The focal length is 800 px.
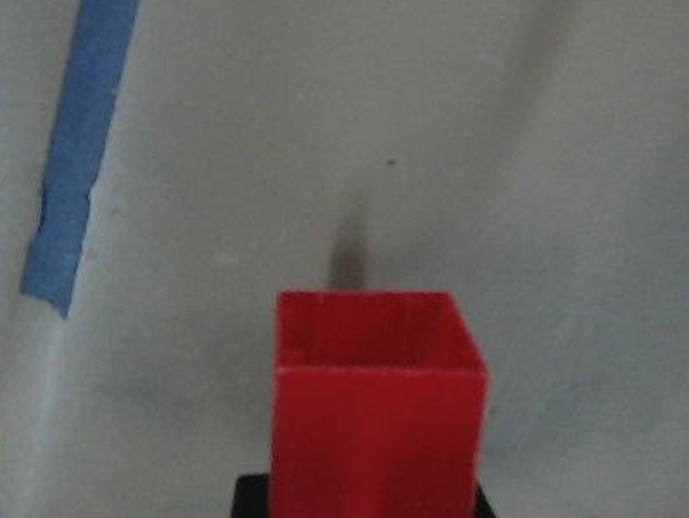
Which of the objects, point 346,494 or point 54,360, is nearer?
point 346,494

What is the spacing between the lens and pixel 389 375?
11.1 centimetres

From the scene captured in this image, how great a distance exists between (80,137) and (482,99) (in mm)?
77

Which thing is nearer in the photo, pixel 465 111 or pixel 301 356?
pixel 301 356

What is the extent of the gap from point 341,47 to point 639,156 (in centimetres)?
6.2

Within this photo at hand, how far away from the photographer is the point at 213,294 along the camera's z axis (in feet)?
0.528

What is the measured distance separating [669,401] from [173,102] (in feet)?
0.398

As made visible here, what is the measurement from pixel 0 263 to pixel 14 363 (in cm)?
2.2

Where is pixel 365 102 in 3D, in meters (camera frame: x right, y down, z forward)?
(0.004, -0.030, 0.152)

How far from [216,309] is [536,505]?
0.084 metres

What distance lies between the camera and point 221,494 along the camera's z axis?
17.6 centimetres

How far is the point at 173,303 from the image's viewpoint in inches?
6.34

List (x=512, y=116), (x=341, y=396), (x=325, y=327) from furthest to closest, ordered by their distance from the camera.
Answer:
(x=512, y=116)
(x=325, y=327)
(x=341, y=396)

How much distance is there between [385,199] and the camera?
158 mm

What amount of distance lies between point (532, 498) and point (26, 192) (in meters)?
0.126

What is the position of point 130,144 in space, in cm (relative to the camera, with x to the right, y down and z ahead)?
(-4.1, -2.2, 15.0)

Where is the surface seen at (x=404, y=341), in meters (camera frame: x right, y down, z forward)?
(0.010, 0.014, 0.137)

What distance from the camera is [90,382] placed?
165mm

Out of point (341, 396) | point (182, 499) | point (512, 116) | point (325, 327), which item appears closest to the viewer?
point (341, 396)

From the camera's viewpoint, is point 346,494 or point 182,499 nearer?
point 346,494

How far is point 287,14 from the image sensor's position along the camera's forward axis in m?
0.145

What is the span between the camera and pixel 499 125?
0.510 ft

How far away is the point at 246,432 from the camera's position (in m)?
0.172
